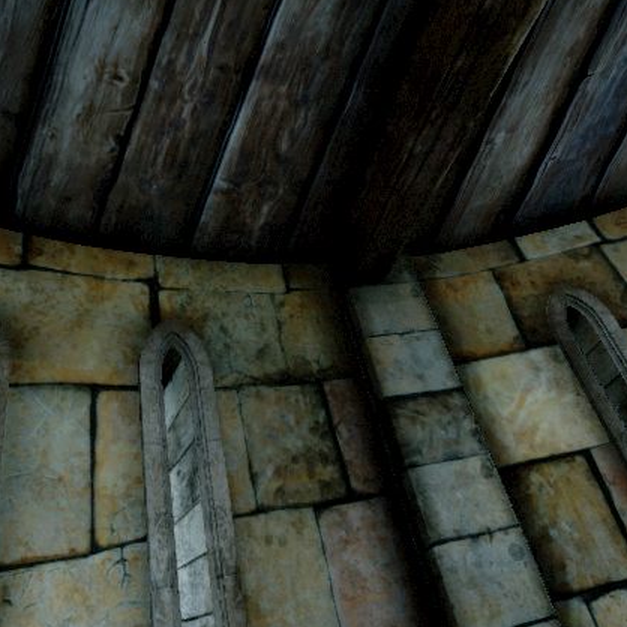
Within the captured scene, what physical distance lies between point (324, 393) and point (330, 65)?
5.26 ft

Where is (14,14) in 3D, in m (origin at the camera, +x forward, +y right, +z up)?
(1.54, -0.99, 0.99)

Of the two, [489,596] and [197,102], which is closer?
[197,102]

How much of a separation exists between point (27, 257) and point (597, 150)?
10.3 feet

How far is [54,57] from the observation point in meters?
1.68

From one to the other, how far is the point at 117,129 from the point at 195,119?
1.08 ft

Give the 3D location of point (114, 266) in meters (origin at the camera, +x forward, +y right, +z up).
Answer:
(2.53, -1.08, 0.25)

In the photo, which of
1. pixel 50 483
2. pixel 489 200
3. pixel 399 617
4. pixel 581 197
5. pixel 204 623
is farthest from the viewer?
pixel 581 197

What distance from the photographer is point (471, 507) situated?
237 centimetres

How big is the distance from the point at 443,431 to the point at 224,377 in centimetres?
118

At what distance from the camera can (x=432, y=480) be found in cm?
241

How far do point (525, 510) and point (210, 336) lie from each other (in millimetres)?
1878

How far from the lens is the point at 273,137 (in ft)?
7.26

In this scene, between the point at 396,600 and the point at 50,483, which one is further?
the point at 396,600

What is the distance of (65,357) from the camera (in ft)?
6.97

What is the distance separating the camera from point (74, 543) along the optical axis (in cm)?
177

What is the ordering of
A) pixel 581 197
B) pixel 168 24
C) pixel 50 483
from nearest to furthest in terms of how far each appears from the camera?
pixel 168 24
pixel 50 483
pixel 581 197

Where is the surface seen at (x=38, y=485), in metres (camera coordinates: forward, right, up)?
(1.80, -1.08, -0.67)

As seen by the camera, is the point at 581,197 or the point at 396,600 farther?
the point at 581,197

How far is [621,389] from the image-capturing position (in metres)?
2.96

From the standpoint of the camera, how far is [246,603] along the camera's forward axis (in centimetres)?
196

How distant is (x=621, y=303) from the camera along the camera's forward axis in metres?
3.14

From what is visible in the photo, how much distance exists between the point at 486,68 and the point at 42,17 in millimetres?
1573
